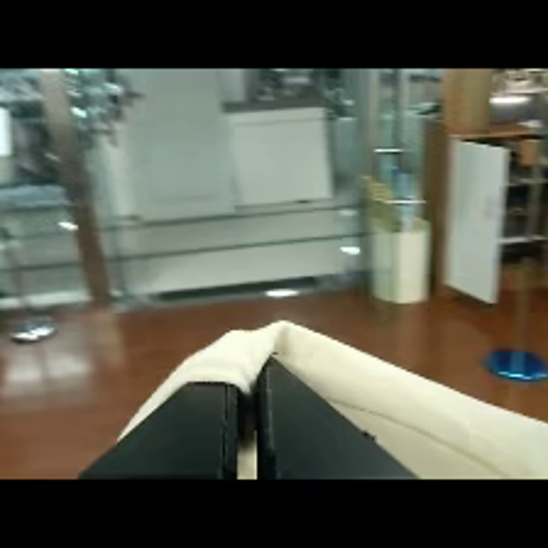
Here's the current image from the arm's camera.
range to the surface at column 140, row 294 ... 1562 millimetres
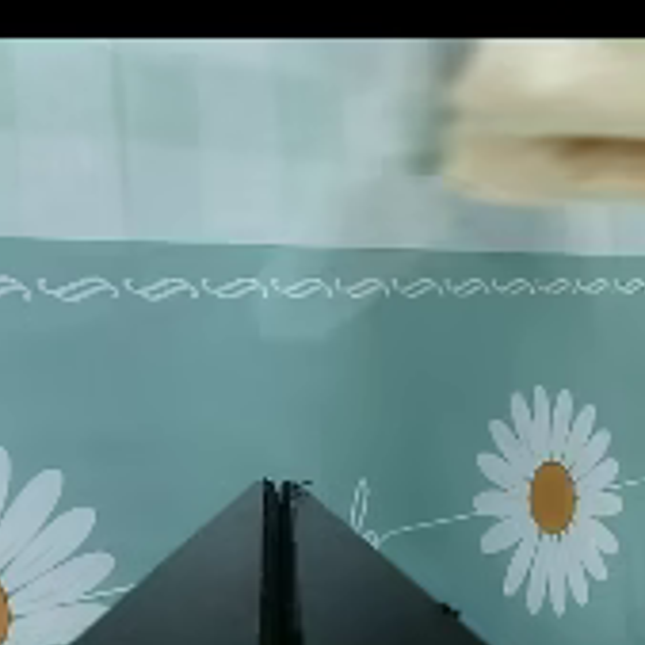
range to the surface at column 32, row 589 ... 315 millimetres
